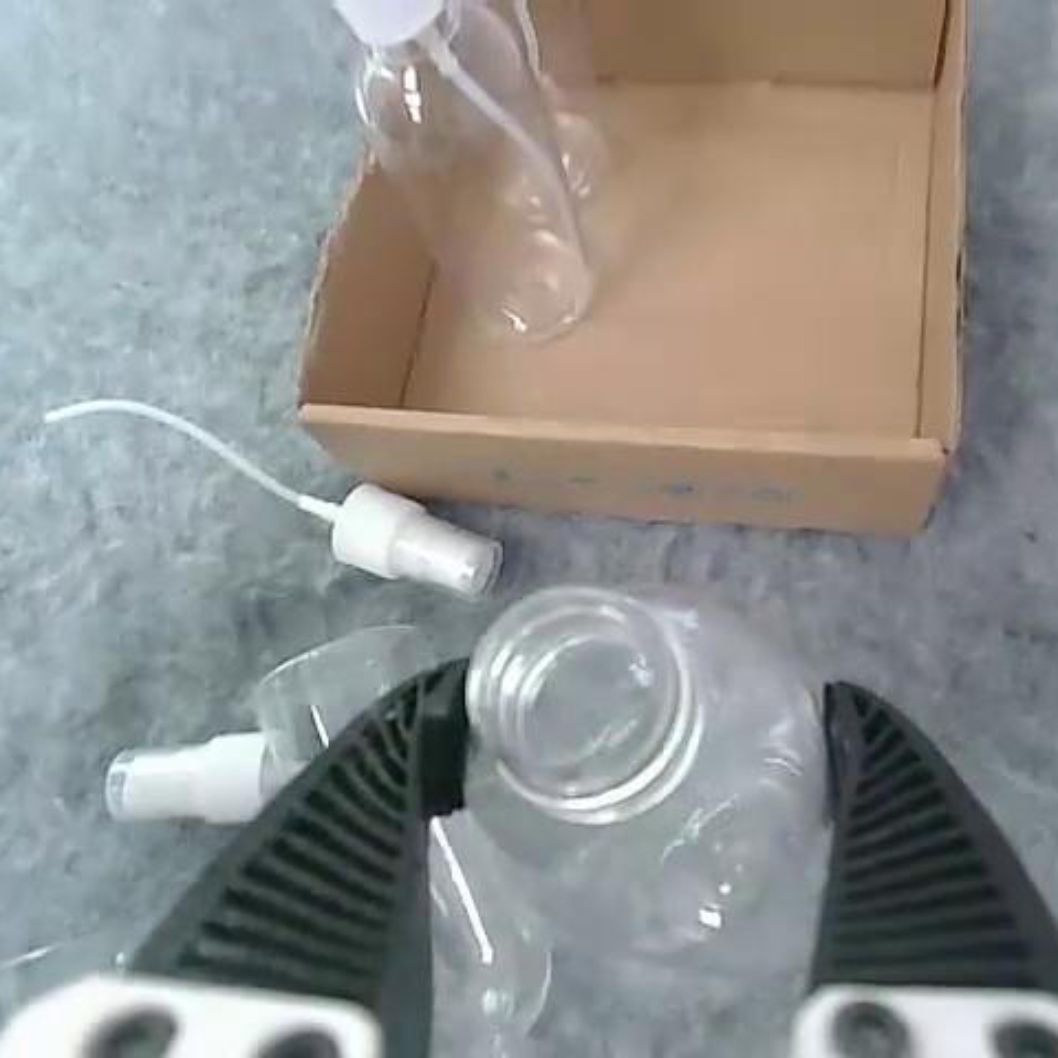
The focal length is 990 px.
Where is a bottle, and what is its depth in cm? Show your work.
Location: (644, 776)
Opposite edges: (468, 781), (823, 781)
Size in the image = 823 - 468 = 355 px
Actual size: about 4.4 cm
Distance = focal length * actual size / size in the image = 990 * 4.4 / 355 = 12.3 cm
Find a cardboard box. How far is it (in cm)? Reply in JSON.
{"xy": [763, 364], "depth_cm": 29.3}
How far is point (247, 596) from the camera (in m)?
0.285
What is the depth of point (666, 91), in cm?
33.4
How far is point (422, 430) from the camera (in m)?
0.246
